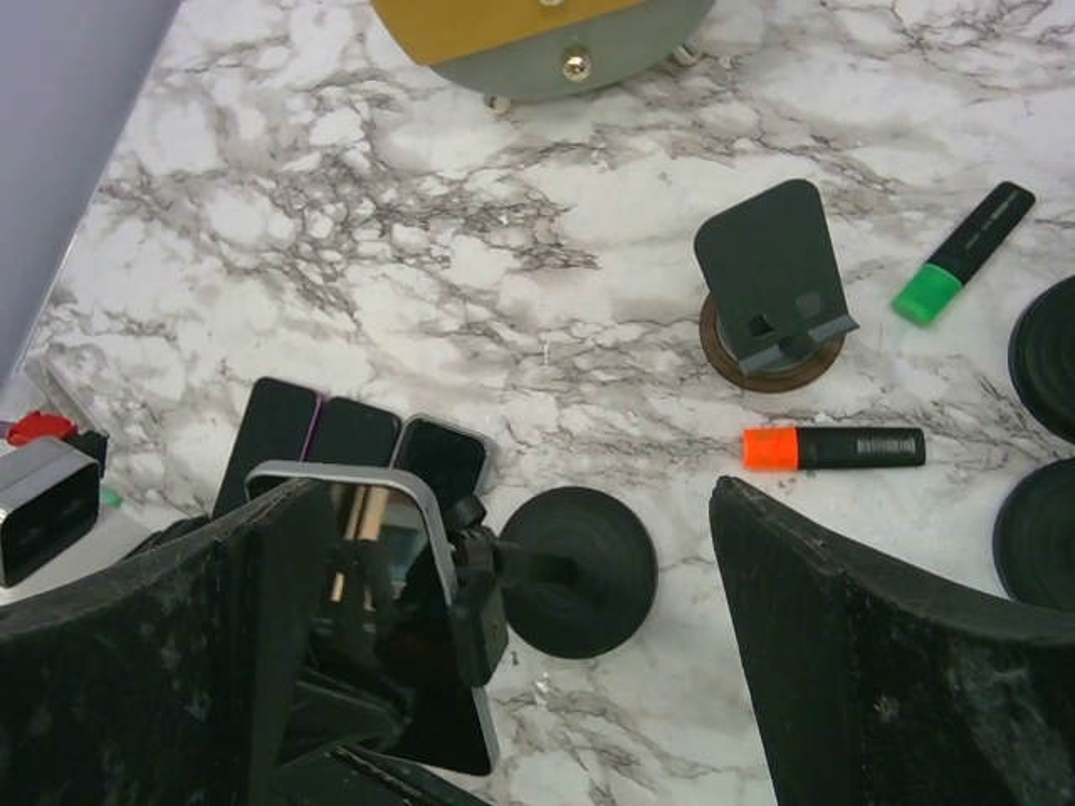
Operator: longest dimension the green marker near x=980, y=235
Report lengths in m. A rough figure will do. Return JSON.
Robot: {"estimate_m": 0.11}
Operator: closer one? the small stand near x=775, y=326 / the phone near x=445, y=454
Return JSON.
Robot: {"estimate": "small stand"}
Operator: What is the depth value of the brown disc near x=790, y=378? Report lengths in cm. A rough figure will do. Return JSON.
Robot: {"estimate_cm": 43}
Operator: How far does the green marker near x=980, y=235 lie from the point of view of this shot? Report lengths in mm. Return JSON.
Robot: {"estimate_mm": 404}
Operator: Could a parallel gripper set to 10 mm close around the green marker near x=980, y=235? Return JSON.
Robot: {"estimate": false}
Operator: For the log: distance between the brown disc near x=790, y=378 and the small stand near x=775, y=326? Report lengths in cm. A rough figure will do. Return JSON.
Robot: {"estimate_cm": 6}
